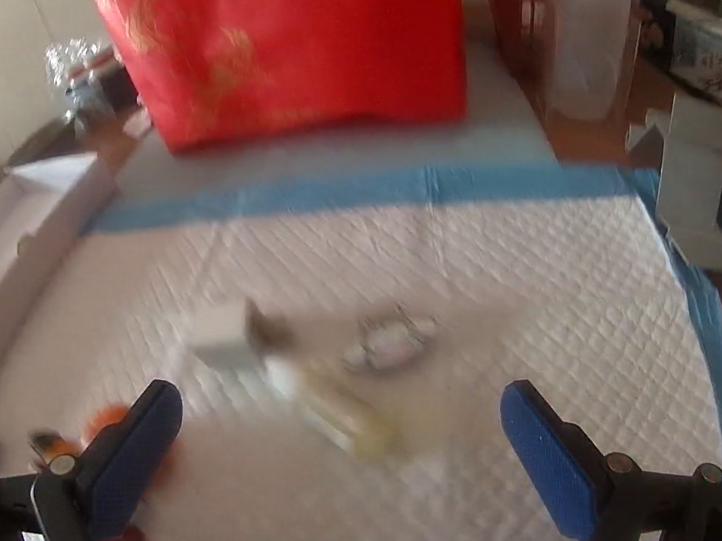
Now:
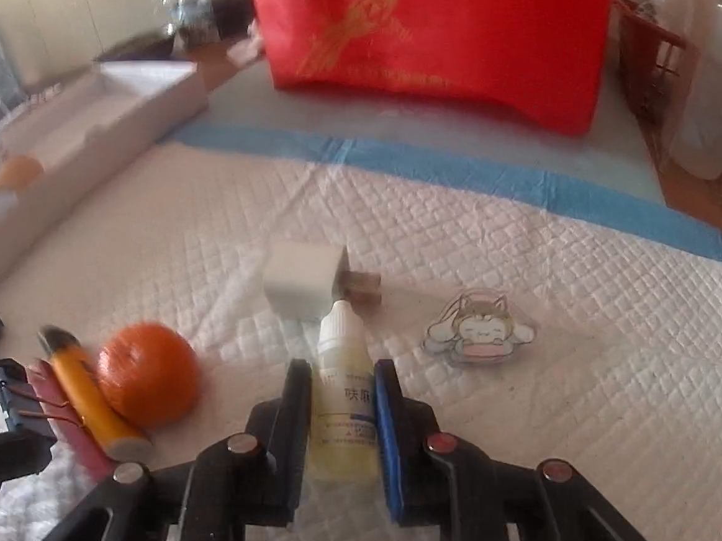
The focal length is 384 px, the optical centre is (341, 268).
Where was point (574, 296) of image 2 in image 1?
[472, 278]
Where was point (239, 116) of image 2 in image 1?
[146, 192]
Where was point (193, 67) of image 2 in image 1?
[94, 156]
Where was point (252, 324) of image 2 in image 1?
[196, 382]
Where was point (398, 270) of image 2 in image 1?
[307, 303]
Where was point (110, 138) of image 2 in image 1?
[39, 244]
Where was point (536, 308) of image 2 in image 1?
[436, 300]
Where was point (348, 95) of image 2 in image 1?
[237, 144]
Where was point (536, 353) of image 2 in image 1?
[444, 342]
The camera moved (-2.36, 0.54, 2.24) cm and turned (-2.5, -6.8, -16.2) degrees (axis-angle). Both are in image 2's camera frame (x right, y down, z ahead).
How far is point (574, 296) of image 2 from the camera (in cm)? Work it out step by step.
In image 1: (472, 278)
Lens distortion: too large to triangulate
Depth: about 15.2 cm
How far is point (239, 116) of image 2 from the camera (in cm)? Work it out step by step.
In image 1: (146, 192)
Lens distortion: too large to triangulate
Depth: about 28.8 cm
